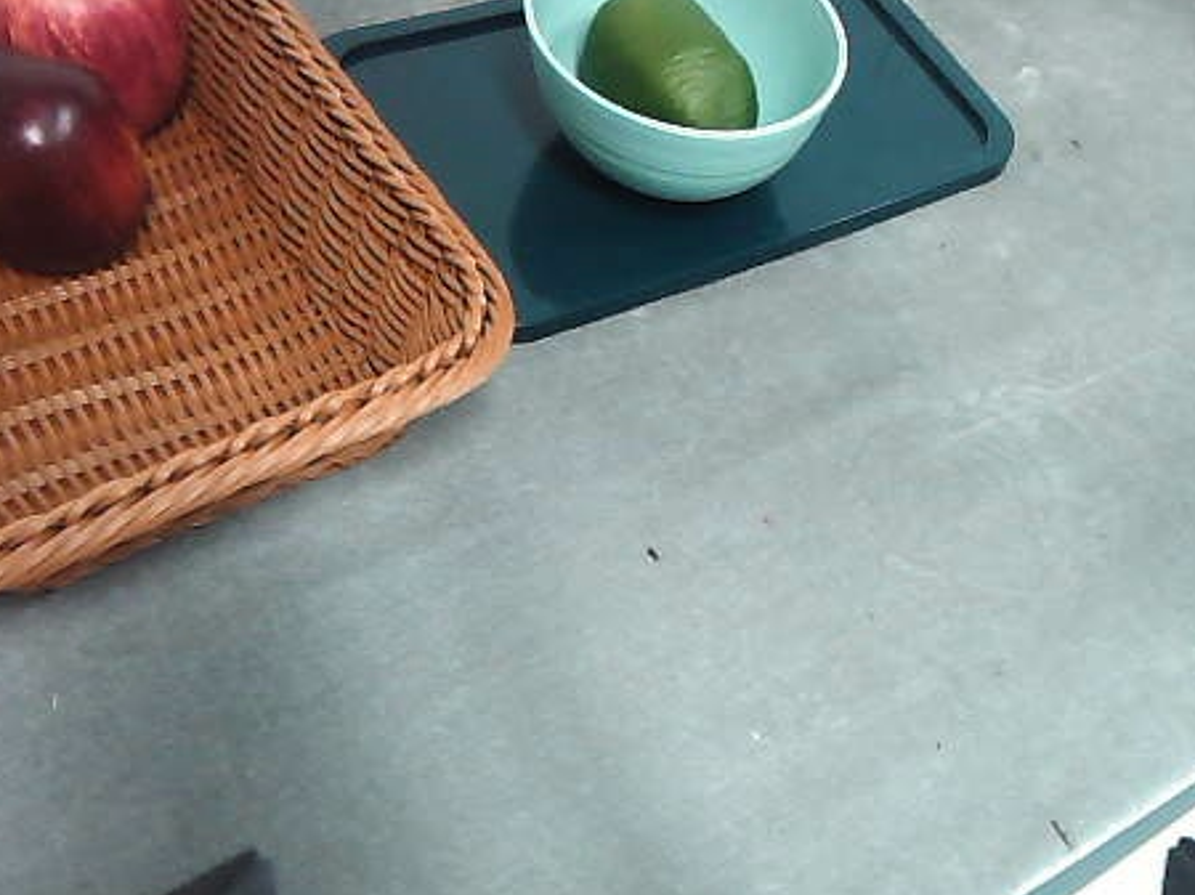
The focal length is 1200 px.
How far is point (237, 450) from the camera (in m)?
0.321
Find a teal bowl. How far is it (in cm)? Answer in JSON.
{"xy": [766, 3], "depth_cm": 48.2}
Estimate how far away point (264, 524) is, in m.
0.381
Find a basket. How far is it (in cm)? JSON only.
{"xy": [298, 301], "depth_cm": 41.4}
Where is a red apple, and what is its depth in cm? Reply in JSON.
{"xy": [104, 9], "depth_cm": 38.2}
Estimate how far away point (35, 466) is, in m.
0.365
